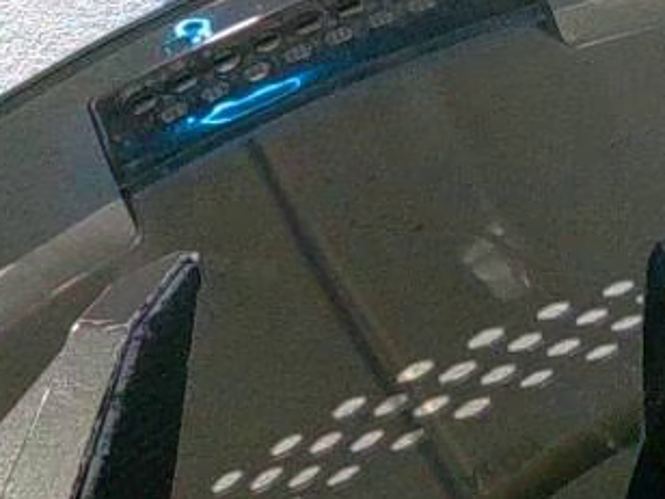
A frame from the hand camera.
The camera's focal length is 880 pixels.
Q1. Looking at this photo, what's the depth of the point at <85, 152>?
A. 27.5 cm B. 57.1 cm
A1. A

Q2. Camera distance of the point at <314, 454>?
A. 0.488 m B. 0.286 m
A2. B

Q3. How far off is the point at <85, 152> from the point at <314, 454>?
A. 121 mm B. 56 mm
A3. A

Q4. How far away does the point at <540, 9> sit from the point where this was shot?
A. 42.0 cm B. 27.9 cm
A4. B

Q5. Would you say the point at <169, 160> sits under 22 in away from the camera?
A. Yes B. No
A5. A

